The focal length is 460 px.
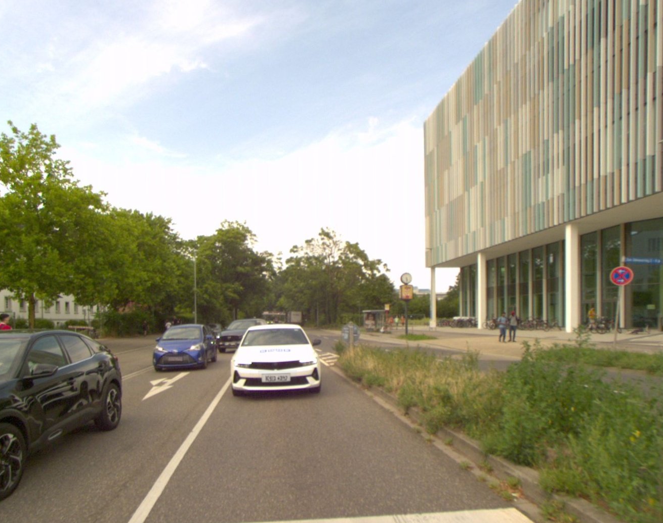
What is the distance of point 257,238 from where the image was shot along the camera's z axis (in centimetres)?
6393

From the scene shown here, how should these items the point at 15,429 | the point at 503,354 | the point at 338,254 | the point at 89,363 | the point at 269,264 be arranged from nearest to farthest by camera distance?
the point at 15,429 < the point at 89,363 < the point at 503,354 < the point at 269,264 < the point at 338,254

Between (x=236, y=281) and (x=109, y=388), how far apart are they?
202 ft

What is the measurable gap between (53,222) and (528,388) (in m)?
24.4

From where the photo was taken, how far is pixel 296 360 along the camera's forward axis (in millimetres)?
8685

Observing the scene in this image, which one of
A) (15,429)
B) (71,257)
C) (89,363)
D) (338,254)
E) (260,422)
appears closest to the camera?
(15,429)

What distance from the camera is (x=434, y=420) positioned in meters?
6.11

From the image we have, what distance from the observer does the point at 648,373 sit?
13.1 metres

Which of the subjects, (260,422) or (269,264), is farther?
(269,264)

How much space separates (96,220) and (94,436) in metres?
21.9

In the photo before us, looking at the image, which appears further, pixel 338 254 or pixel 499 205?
pixel 338 254

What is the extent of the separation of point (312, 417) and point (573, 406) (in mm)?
4185

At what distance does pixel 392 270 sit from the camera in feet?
235

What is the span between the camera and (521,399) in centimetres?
493

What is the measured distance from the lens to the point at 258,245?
64.8m

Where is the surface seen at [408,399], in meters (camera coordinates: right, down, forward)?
(1.20, 2.25, 7.35)

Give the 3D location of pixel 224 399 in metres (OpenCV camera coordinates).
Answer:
(-2.25, 2.87, 9.11)

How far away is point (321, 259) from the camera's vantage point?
76682 millimetres

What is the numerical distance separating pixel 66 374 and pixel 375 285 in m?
71.6

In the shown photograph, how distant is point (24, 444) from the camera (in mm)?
4049

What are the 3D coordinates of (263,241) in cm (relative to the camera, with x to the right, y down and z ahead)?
(-980, -267, 6456)

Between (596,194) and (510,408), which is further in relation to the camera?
(596,194)

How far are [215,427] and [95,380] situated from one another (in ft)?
6.38
